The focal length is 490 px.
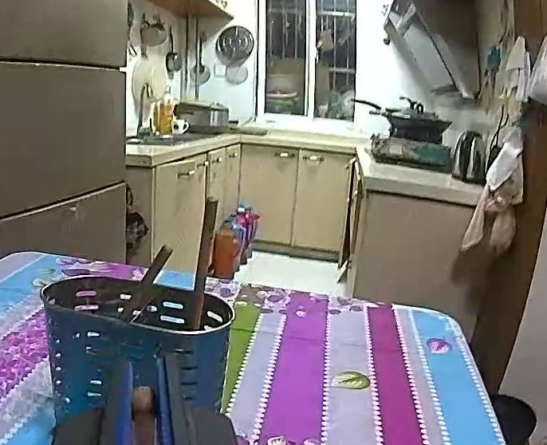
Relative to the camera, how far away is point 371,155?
2502 millimetres

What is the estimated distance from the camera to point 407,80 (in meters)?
3.33

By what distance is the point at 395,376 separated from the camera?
554mm

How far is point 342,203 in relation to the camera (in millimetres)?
3216

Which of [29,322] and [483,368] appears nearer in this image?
[29,322]

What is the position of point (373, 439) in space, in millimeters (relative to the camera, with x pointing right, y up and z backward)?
(106, -203, -434)

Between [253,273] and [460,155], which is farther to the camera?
[253,273]

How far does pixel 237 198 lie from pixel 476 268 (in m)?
1.87

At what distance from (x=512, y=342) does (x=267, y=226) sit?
83.43 inches

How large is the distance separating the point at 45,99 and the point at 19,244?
0.35 metres

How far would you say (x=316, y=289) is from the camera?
2839 millimetres

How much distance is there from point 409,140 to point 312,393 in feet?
6.24

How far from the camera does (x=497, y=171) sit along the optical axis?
1.47m

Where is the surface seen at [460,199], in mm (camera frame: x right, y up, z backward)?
(678, 88, -1670)

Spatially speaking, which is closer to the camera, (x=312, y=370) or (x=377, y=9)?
(x=312, y=370)

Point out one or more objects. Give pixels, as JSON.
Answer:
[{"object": "blue holder", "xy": [135, 352]}]

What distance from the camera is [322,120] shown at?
3687 millimetres

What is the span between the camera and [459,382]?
21.67 inches
